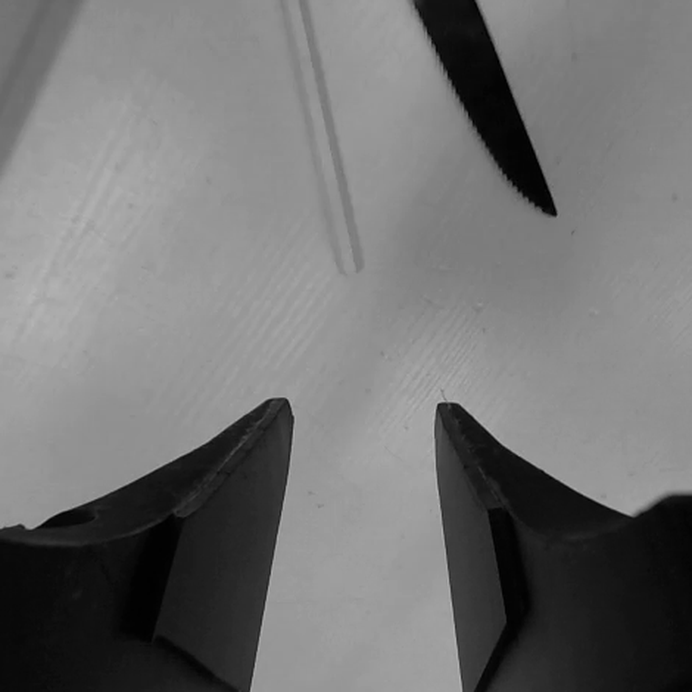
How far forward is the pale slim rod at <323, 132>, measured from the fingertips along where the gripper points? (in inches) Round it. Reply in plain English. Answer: About 4 in.
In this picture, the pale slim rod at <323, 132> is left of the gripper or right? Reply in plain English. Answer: Left for the pale slim rod at <323, 132>.
